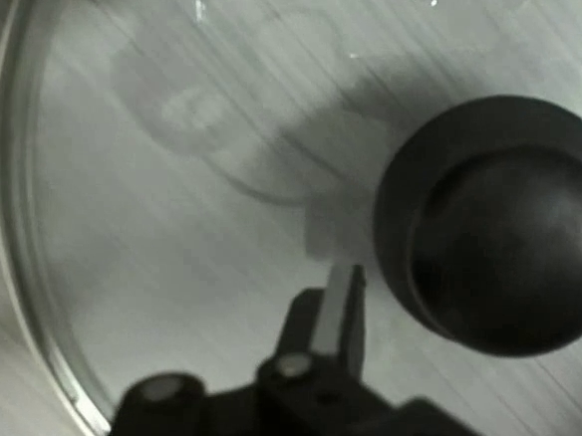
Q: Distance between the spot at pixel (7,431) and the black round knob at (521,250) please
In inches, please.
A: Around 6.5 inches
Q: I'd like to know which is nearer the camera: the black round knob at (521,250) or the spot at pixel (7,431).
A: The black round knob at (521,250)
Q: Next, the distance between the spot at pixel (163,0) and the spot at pixel (325,376). In inches, please.
A: Around 4.8 inches
Q: So how far away from us is the spot at pixel (106,109) in this picture in inches?
A: Around 8.1 inches
Q: Need depth of the spot at pixel (325,376) from the camera. In inches, please.
A: Around 4.5 inches
Q: Quick one: depth of the spot at pixel (42,243) in inches?
A: Around 8.6 inches
Q: Let me know the depth of the spot at pixel (163,0). In inches, please.
A: Around 7.8 inches
